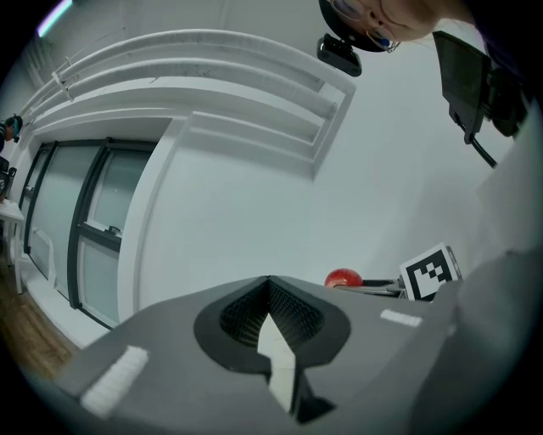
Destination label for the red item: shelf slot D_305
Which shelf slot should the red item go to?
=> Shelf slot D_305
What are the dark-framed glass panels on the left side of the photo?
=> They are windows.
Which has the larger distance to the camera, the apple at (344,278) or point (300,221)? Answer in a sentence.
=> I'd go with point (300,221).
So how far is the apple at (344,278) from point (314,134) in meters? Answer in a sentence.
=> The distance is about 1.037 m.
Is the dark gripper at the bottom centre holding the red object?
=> No, the red object is off to the right, outside the gripper's jaws.
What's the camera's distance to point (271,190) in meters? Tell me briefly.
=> 0.729 m.
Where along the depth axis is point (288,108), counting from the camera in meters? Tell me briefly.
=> Somewhere near 0.715 m.
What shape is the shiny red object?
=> The shiny red object is round.
